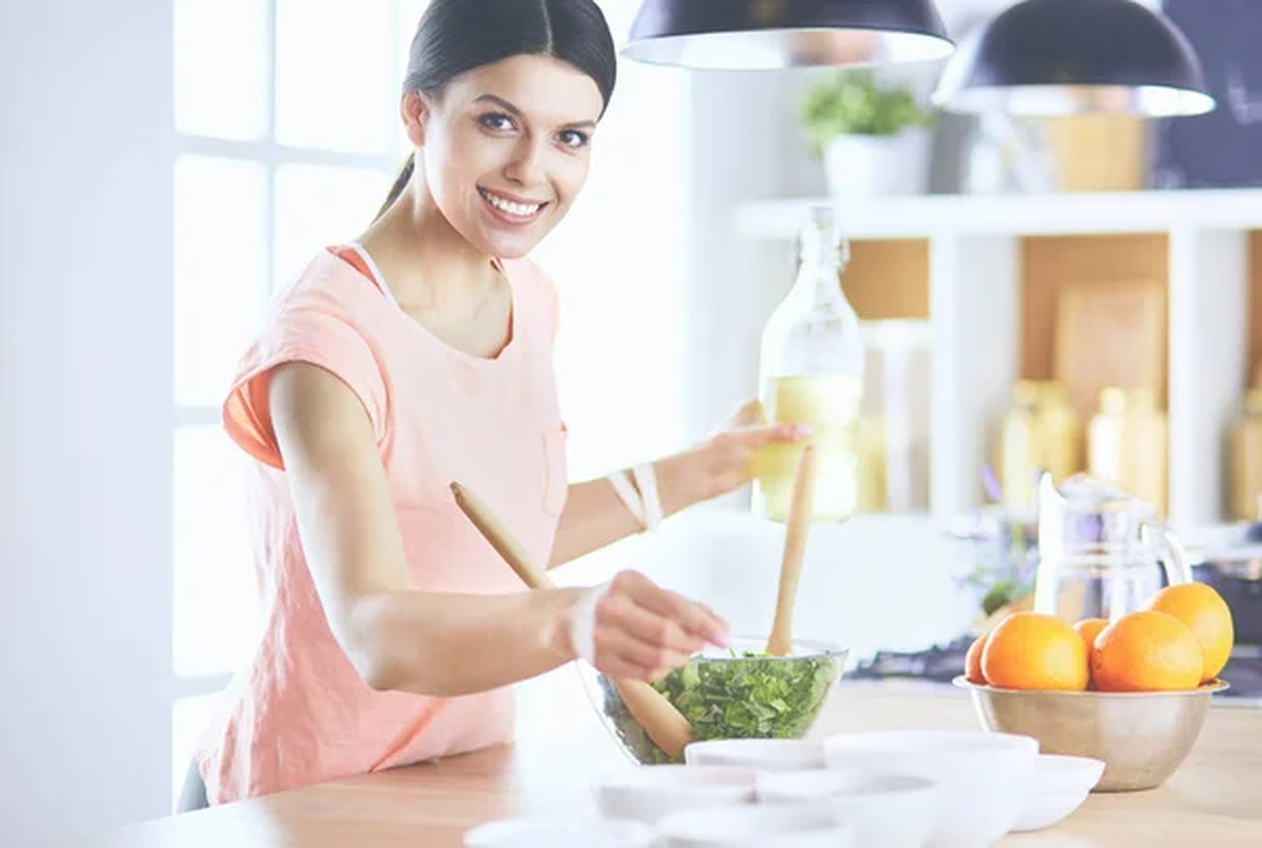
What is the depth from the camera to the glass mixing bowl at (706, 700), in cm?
222.1
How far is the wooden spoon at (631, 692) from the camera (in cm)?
217.1
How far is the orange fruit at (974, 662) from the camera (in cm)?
228.6
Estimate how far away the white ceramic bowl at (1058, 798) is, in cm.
206.1
